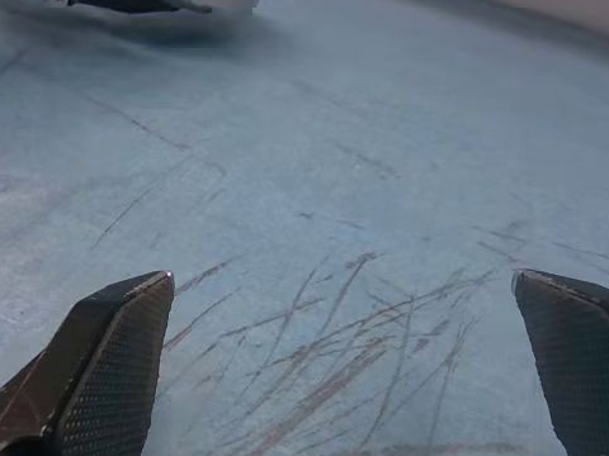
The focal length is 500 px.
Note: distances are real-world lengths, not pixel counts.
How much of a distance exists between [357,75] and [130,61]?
126 mm

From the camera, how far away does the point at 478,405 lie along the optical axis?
128mm

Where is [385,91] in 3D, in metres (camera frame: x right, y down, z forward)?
(0.044, -0.075, 0.278)

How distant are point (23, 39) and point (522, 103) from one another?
28.0 centimetres

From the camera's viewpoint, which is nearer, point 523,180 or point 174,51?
point 523,180

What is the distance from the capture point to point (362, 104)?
0.259 meters

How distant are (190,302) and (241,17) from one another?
0.247 m

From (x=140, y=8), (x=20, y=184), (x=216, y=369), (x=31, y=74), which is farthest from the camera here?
(x=140, y=8)

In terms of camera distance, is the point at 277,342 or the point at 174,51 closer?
the point at 277,342

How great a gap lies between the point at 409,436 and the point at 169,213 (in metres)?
0.098

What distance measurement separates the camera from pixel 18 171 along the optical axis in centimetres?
16.3

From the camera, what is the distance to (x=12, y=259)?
0.133 m

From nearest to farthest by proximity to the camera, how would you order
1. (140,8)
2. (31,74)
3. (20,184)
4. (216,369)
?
1. (216,369)
2. (20,184)
3. (31,74)
4. (140,8)

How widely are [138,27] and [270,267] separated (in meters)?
0.195

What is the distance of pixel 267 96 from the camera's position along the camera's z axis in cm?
24.5

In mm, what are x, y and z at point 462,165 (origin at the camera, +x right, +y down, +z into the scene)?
(71, -28, 229)

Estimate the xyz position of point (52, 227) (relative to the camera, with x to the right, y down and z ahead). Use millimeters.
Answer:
(-75, 0, 146)

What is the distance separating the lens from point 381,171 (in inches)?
8.26

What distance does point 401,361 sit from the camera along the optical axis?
13.3 cm

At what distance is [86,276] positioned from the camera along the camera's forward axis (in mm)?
134

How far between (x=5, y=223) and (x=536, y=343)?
141 millimetres

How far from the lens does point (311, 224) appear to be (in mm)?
172
